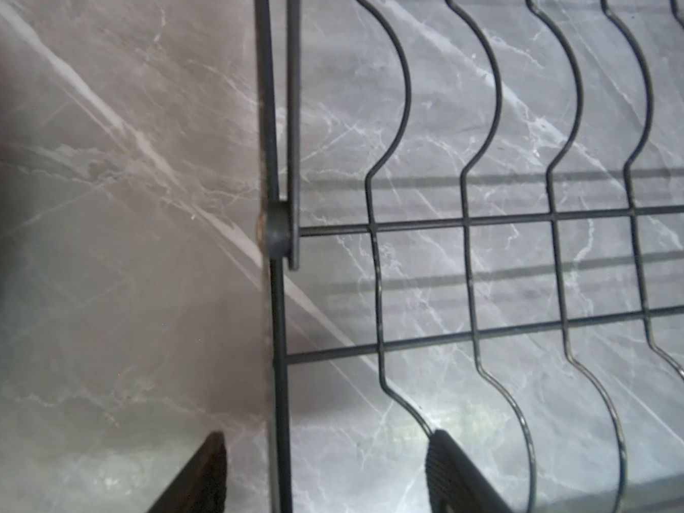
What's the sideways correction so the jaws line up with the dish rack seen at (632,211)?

right 14.3 centimetres

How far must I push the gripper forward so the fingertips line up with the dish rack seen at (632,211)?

roughly 9.1 centimetres

